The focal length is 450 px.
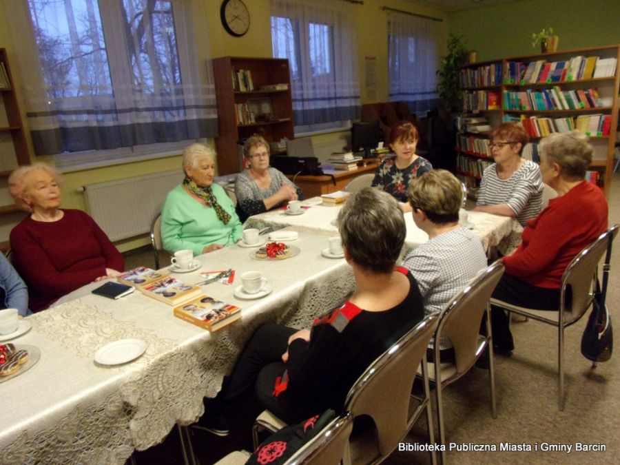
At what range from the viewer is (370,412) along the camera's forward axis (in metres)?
1.07

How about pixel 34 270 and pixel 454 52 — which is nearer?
pixel 34 270

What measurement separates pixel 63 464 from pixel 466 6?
9.17m

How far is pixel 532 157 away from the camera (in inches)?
185

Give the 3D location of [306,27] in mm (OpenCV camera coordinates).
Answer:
(-48, -2619, 5719)

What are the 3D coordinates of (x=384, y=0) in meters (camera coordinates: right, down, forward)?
(1.15, -3.61, 6.97)

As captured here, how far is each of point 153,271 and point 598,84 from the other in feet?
16.7

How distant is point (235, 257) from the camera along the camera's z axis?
1.96m

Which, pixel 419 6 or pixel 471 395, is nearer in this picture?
pixel 471 395

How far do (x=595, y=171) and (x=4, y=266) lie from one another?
5424mm

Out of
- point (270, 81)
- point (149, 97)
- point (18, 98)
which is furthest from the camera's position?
point (270, 81)

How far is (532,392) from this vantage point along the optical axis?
2035 millimetres

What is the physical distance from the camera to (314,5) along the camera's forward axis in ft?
18.8

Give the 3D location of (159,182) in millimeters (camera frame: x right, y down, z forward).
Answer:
(-1515, -506, 4512)

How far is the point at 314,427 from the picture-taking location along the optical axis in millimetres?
870

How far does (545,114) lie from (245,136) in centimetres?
353

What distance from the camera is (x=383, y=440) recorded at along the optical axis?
1.19 meters

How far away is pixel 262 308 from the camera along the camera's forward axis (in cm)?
149

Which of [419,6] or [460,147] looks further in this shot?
[419,6]

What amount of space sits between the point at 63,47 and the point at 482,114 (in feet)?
16.1

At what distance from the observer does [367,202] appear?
1241 mm

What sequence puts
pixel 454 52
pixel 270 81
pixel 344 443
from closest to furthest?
pixel 344 443 < pixel 270 81 < pixel 454 52

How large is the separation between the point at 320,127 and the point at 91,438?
585 centimetres
